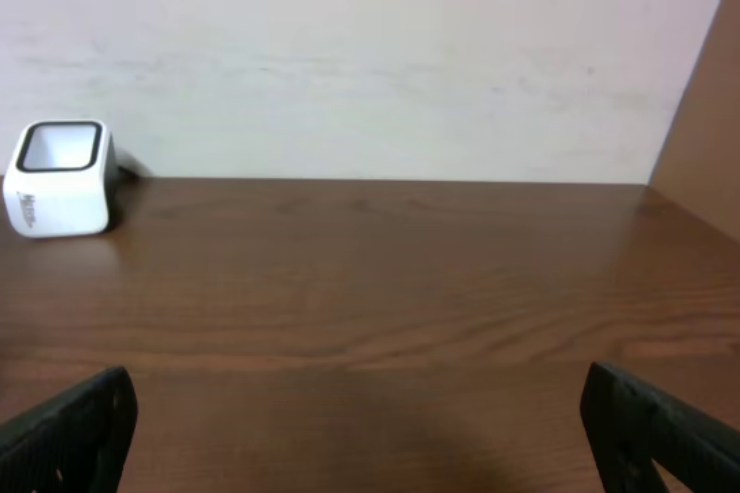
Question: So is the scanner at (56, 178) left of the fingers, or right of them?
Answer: left

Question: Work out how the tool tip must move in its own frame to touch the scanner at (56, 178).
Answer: left 284 mm, down 46 mm, forward 336 mm

